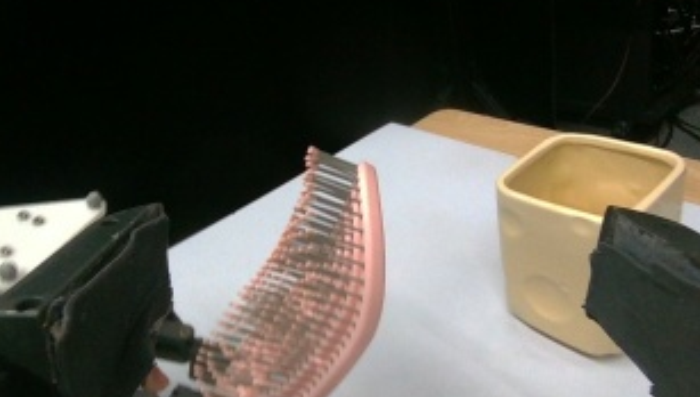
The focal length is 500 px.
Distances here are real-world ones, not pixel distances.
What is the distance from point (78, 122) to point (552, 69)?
50.12 inches

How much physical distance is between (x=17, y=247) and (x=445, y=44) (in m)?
1.481

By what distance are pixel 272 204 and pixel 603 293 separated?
483mm

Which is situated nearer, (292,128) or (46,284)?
(46,284)

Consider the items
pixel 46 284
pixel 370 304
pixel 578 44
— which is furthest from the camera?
pixel 578 44

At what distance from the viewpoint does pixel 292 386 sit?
18.1 centimetres

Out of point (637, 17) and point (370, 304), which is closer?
point (370, 304)

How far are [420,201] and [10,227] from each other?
365 millimetres

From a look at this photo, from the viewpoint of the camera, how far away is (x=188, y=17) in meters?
1.088

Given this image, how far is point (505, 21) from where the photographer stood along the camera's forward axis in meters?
1.453

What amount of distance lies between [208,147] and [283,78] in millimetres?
265

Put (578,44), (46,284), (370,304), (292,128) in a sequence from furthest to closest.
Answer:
(578,44) → (292,128) → (370,304) → (46,284)

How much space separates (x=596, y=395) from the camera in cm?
28.7

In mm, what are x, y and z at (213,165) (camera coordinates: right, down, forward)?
(-346, -83, 1238)

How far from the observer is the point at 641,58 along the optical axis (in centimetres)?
147.2

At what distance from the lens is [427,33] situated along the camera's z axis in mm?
1538

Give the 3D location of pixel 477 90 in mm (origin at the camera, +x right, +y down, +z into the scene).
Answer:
(395, -336, 1560)

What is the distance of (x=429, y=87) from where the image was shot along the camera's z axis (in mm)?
1617

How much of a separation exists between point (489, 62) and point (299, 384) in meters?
1.517

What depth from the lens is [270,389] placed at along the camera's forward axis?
19.1 cm

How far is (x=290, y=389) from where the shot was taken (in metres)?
0.182

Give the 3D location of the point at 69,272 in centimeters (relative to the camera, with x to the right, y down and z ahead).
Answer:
(-3.9, 1.0, 6.7)

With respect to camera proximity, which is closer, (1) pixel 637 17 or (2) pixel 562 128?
(1) pixel 637 17
